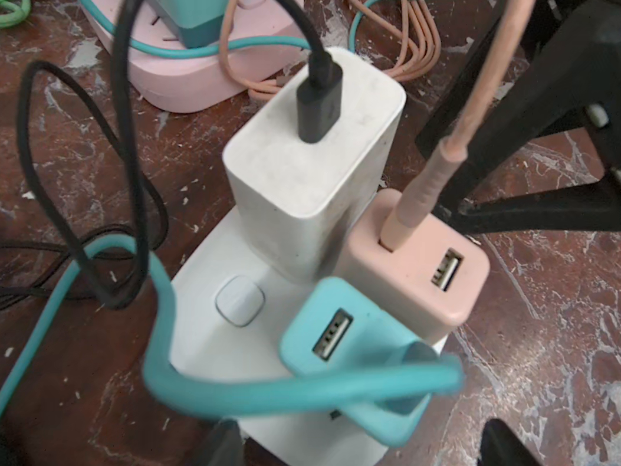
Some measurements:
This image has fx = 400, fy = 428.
To reach the pale pink plug at [411, 268] starting at the pink socket at [190, 79], which would be the wrong way to move in the image, left or right?
[1] right
[2] left
-> [2] left
If this photo were mirrored horizontally, which would appear on the right, the pink socket at [190, 79] or the pale pink plug at [411, 268]?
[1] the pink socket
[2] the pale pink plug
-> [1] the pink socket
As a diptych made by cutting this image in two, which panel omits the white socket at [200, 321], left or right?
[1] right
[2] left
-> [1] right
After a horizontal mirror of the image, is the white socket at [200, 321] found to the right or left of the white plug at [308, 182]?
[1] left
[2] right
-> [2] right
If this photo were flipped upside down, would the teal plug at [372, 327] appear below the white plug at [308, 182]?
[1] no
[2] yes
-> [1] no
